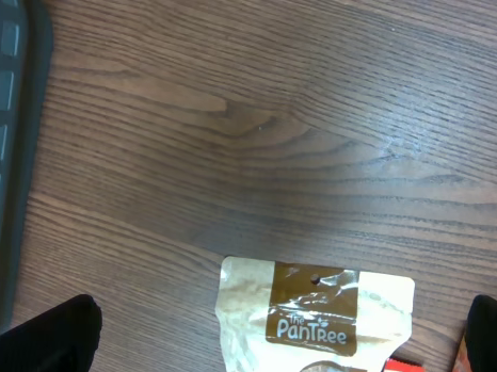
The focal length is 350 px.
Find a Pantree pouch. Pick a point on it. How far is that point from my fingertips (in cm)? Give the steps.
Where the fingertips would meet: at (274, 315), depth ≈ 9.5 cm
Pantree pouch: at (315, 320), depth ≈ 27.1 cm
Ahead = object depth − fingertip depth = 27.1 − 9.5 = 17.6 cm
Right of the fingertips ≈ 3.0 cm
Down from the fingertips ≈ 6.6 cm
Straight-line distance = √(ahead² + right² + down²) = √(17.6² + 3.0² + 6.6²) = 19.0 cm
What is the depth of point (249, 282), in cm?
28.3
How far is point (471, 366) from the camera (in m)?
0.085
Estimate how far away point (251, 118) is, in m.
0.268
